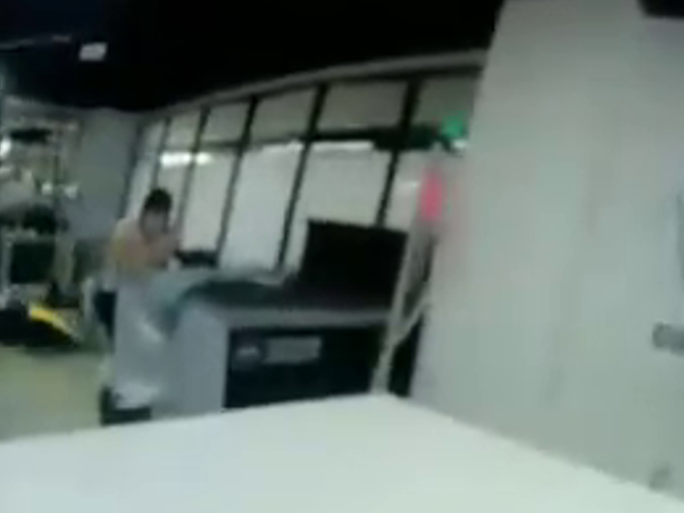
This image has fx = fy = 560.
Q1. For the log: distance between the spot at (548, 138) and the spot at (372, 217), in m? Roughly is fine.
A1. about 1.6 metres

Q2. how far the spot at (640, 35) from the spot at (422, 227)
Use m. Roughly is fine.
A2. about 1.7 metres

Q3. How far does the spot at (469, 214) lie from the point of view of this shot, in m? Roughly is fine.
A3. about 3.2 metres

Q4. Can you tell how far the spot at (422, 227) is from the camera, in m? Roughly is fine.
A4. about 3.2 metres

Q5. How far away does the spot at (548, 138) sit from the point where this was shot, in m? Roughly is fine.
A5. about 3.0 metres

